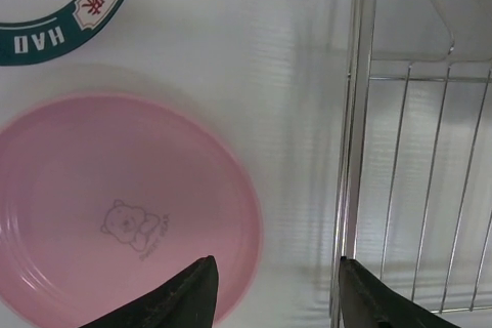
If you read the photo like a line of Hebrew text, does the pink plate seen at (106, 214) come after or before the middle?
after
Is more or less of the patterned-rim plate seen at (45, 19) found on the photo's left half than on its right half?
more
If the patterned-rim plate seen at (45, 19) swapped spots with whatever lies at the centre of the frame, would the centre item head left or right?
left
